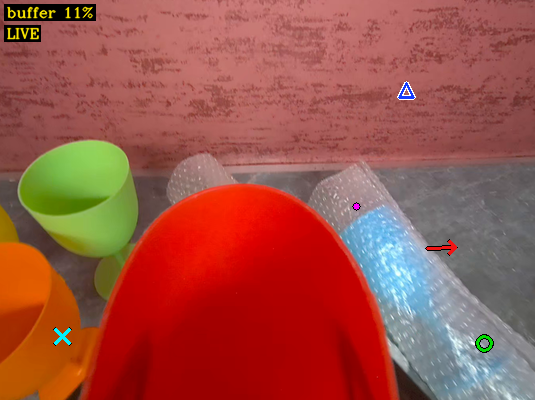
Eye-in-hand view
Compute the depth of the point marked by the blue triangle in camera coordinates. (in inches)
~16.9 inches
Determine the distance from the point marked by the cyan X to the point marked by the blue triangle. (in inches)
~19.9 inches
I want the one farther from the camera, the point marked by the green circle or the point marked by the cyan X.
The point marked by the green circle
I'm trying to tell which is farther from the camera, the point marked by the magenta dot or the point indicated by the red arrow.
The point indicated by the red arrow
